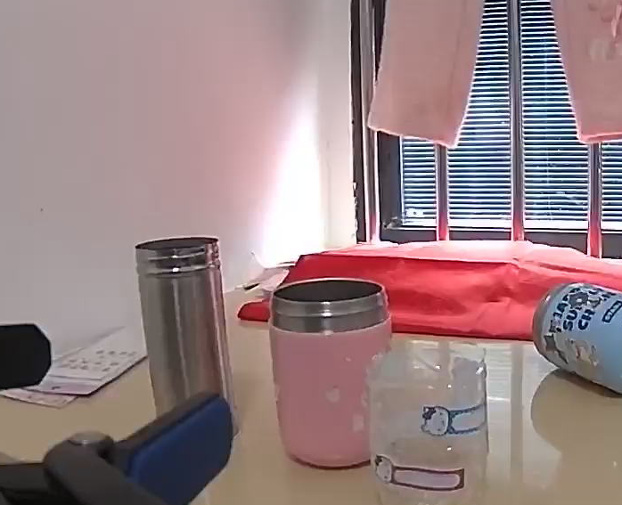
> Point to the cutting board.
Cutting board not found.
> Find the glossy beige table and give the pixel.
(582, 455)
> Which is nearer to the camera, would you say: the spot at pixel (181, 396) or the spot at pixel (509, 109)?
The spot at pixel (181, 396).
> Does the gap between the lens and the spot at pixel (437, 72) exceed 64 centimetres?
Yes.
